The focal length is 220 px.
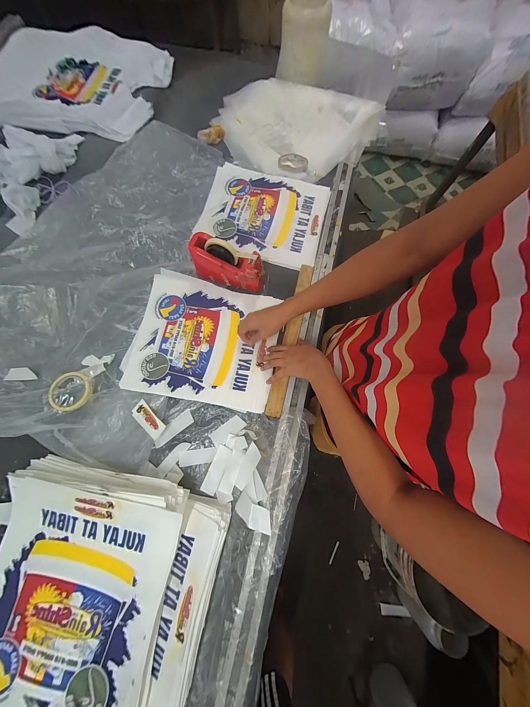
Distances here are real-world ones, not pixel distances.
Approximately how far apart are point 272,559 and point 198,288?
0.674 meters

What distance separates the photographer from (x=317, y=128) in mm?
761

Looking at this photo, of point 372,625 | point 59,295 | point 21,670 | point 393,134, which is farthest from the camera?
point 393,134

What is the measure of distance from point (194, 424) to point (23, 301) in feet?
2.112

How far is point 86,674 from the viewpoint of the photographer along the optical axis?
1.272 ft

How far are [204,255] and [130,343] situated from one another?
1.048 ft

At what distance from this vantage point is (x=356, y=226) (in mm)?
1630

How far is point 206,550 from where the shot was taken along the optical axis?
1.431ft

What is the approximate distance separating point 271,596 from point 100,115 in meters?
1.641

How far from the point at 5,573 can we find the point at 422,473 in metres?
0.762

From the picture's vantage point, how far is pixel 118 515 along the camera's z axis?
434 millimetres

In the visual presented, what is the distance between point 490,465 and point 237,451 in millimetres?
449

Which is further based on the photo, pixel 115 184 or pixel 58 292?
pixel 115 184

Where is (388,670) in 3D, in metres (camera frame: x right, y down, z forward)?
(0.569, 1.462, 1.024)

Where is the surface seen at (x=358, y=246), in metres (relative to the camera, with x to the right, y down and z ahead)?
(0.677, -0.771, 1.604)

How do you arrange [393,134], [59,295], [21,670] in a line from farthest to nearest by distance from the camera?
[393,134]
[59,295]
[21,670]

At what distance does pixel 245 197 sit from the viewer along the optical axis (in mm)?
731

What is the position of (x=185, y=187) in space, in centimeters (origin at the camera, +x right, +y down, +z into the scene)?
(-27.1, -56.9, 76.1)

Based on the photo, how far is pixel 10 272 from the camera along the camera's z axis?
670mm

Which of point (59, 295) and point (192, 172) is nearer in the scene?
point (59, 295)

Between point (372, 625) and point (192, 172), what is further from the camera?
point (372, 625)

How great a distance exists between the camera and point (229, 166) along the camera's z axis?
76.5cm

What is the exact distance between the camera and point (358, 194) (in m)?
1.689
